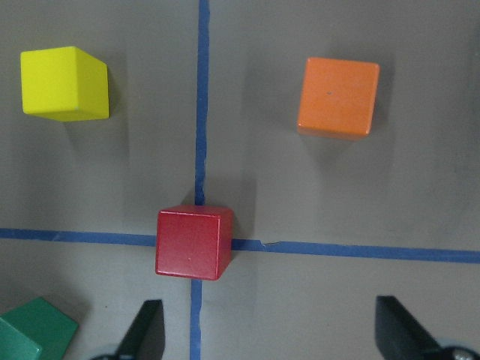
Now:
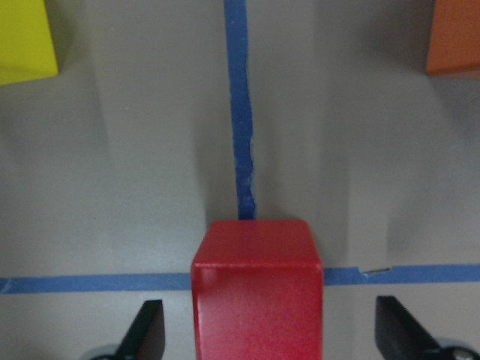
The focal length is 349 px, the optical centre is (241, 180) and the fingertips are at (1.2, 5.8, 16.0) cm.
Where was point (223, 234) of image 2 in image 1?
[181, 207]
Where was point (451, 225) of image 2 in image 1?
[313, 218]
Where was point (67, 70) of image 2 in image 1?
[113, 116]
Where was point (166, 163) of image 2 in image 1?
[158, 170]
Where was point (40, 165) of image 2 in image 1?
[90, 167]
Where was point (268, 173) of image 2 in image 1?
[212, 180]
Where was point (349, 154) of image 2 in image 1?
[257, 173]
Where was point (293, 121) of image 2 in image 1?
[228, 152]
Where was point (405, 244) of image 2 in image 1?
[287, 228]
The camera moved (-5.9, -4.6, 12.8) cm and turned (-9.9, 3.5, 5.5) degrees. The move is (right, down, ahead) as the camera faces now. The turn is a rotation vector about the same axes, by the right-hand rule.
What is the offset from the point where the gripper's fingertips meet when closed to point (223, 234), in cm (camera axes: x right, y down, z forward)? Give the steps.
In image 1: (181, 207)
Lens distortion: small
Without the rotation = (181, 207) rotated by (9.9, -3.5, -5.5) degrees = (159, 153)
Disparity in y = 153 - 234 = -81 px
Pixels from centre = 153 - 180 = -27 px
Depth = (focal length * move down - pixels from centre * move ahead) / disparity = (349 * (-4.6) - (-27) * 12.8) / (-81) = (-1605.4 - (-345.6)) / (-81) = -1259.8 / (-81) = 15.6 cm
Right of the camera = (x - centre x) * depth / focal length = (223 - 241) * 15.6 / 349 = -0.8 cm
Down from the camera = (y - centre y) * depth / focal length = (234 - 180) * 15.6 / 349 = 2.4 cm
From the fingertips = (right, down, depth) - fingertips = (-0.8, 2.4, 15.6) - (1.2, 5.8, 16.0) = (-2.0, -3.4, -0.4) cm
Would the fingertips close on that exact spot? no
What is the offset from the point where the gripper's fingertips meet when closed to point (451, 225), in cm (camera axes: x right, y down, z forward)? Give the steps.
In image 1: (313, 218)
Lens distortion: small
Without the rotation = (313, 218) rotated by (9.9, -3.5, -5.5) degrees = (291, 152)
Disparity in x = 291 - 451 = -160 px
Pixels from centre = 291 - 241 = 50 px
Depth = (focal length * move right - pixels from centre * move ahead) / disparity = (349 * (-5.9) - 50 * 12.8) / (-160) = (-2059.1 - 640) / (-160) = -2699.1 / (-160) = 16.9 cm
Right of the camera = (x - centre x) * depth / focal length = (451 - 241) * 16.9 / 349 = 10.2 cm
Down from the camera = (y - centre y) * depth / focal length = (225 - 180) * 16.9 / 349 = 2.2 cm
From the fingertips = (right, down, depth) - fingertips = (10.2, 2.2, 16.9) - (1.2, 5.8, 16.0) = (9.0, -3.6, 0.9) cm
Would the fingertips close on that exact spot? no
